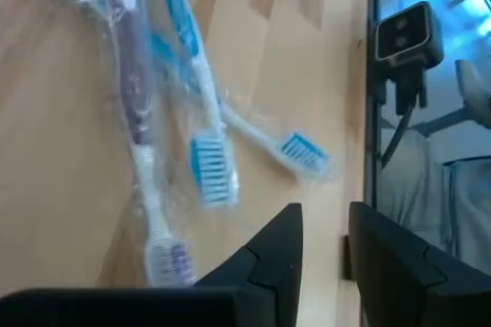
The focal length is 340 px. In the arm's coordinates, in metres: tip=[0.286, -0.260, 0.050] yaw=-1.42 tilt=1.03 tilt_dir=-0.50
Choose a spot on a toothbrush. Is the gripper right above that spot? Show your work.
Toothbrush: at (167, 263)
Going straight down, the gripper lands at: (224, 234)
Offset right in the picture ≈ -0.028 m
Offset up in the picture ≈ -0.015 m
Picture right, in the arm's axes = (cos(yaw), sin(yaw)) = (cos(-1.42), sin(-1.42)) = (0.150, -0.989)
Picture up, in the arm's axes = (-sin(yaw), cos(yaw)) = (0.989, 0.150)
Move = offset right × picture right + offset up × picture up = -0.028 × (0.150, -0.989) + (-0.015) × (0.989, 0.150) = (-0.019, 0.025) m
Target = tip + move = (0.286, -0.260) + (-0.019, 0.025) = (0.267, -0.235) m
Distance to move = √((-0.019)² + 0.025²) = 0.031 m
Lined up (within 0.02 m)? 0.031 ≥ 0.02, so no
